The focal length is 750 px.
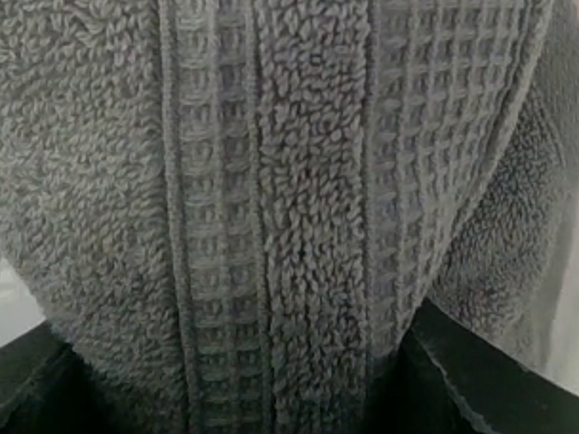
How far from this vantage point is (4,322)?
36.8 centimetres

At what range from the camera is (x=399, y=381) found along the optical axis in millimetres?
102

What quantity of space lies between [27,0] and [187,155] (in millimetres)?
22

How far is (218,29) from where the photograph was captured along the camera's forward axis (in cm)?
7.3

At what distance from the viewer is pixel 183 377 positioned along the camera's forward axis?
9.2cm

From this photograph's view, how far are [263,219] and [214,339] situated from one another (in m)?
0.016

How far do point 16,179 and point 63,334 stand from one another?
0.022 metres

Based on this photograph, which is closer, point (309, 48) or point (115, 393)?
point (309, 48)

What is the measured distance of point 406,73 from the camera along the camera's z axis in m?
0.082

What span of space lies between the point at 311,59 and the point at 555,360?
239 millimetres

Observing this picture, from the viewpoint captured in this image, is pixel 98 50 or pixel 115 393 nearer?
pixel 98 50

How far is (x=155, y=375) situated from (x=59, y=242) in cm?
2.0

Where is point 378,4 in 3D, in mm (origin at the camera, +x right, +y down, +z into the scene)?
(9, -22, 76)

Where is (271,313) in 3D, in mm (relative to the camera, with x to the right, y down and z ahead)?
(-2, 11, 89)

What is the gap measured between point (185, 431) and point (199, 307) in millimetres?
19

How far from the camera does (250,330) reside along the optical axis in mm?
89

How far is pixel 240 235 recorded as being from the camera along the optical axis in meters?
0.083

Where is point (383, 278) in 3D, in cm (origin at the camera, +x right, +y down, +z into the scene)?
(1.2, 0.8, 9.3)

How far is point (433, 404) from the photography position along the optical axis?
0.275 ft

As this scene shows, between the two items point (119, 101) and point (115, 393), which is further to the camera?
point (115, 393)

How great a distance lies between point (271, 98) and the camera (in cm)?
7.7
